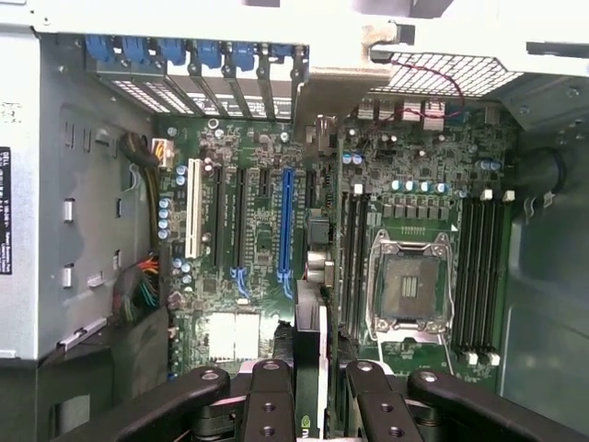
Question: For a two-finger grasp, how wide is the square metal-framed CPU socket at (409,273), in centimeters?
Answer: 7.7

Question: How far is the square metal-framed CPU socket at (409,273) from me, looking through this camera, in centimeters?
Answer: 33.0

